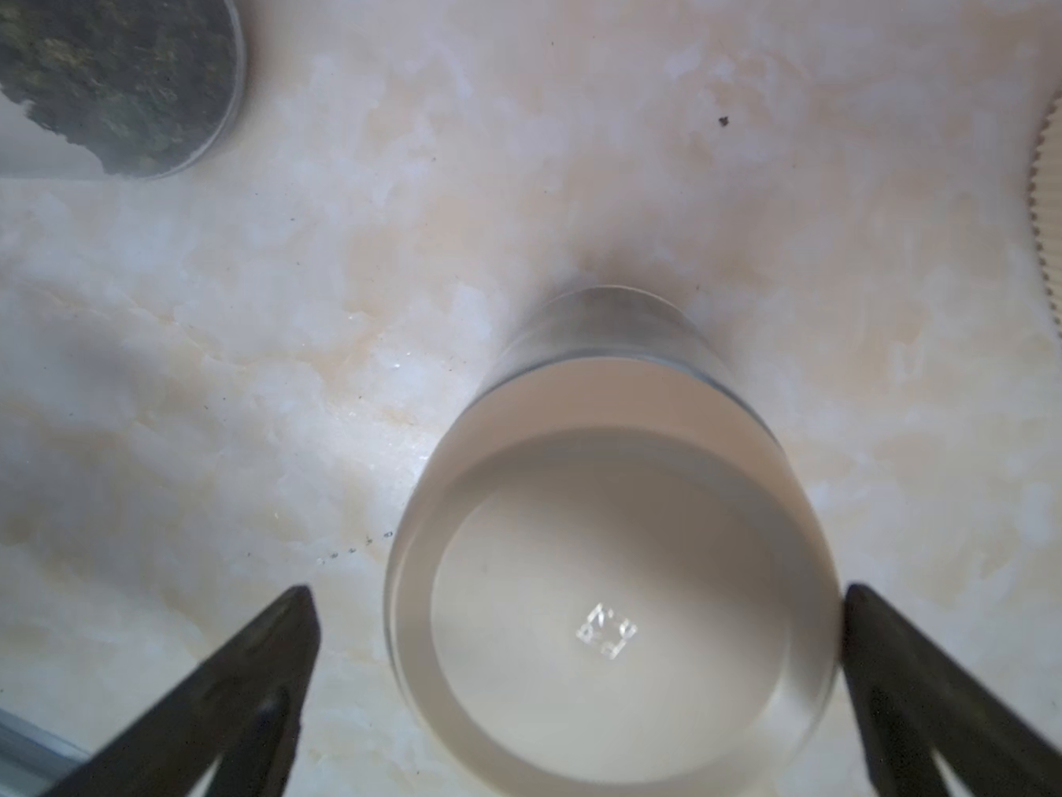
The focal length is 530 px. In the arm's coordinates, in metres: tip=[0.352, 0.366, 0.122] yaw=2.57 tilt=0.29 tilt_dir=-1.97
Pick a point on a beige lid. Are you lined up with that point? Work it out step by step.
Beige lid: pixel (617, 594)
Going straight down, the gripper lands at: (579, 626)
Gap right in the image ≈ 0.007 m
Gap up in the image ≈ 0.010 m
Image right, in the arm's axes = (cos(yaw), sin(yaw)) = (cos(2.57), sin(2.57)) = (-0.841, 0.541)
Image up, in the arm's axes = (-sin(yaw), cos(yaw)) = (-0.541, -0.841)
Move = gap right × image right + gap up × image up = 0.007 × (-0.841, 0.541) + 0.010 × (-0.541, -0.841) = (-0.011, -0.005) m
Target = tip + move = (0.352, 0.366) + (-0.011, -0.005) = (0.341, 0.361) m
Length of the move = √((-0.011)² + (-0.005)²) = 0.012 m
Lined up (within 0.02 m)? 0.012 < 0.02, so yes
